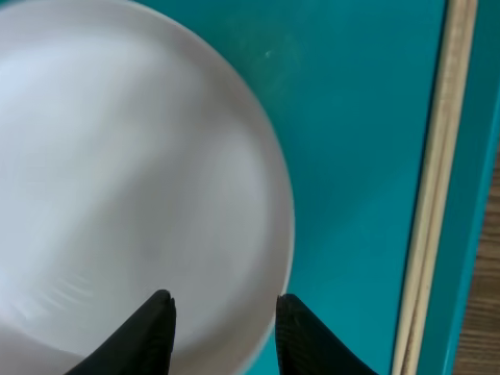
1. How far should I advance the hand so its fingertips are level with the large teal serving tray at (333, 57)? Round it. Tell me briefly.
Looks like 11cm.
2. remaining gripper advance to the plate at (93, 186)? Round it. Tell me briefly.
8cm.
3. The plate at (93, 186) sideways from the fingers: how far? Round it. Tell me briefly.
Estimate: 7cm to the left.
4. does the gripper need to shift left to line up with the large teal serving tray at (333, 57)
no
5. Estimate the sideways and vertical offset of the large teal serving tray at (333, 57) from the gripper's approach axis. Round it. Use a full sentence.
It's 5cm to the right and 6cm up in the gripper's frame.
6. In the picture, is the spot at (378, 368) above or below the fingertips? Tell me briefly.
In the picture, the spot at (378, 368) is below the fingertips.
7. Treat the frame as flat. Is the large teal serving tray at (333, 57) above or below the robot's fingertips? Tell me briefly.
In the frame, the large teal serving tray at (333, 57) is above the robot's fingertips.
